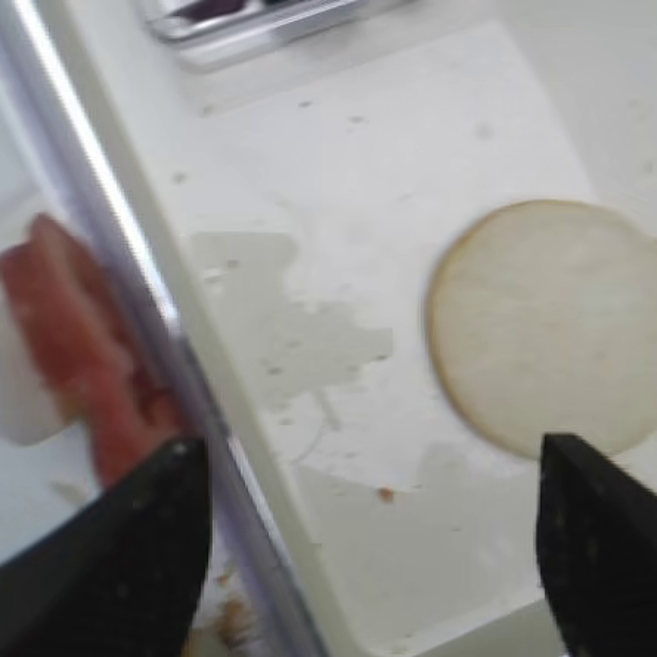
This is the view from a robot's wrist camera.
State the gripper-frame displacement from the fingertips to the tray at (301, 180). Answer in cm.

2.3 left / 2.4 up / 14.8 forward

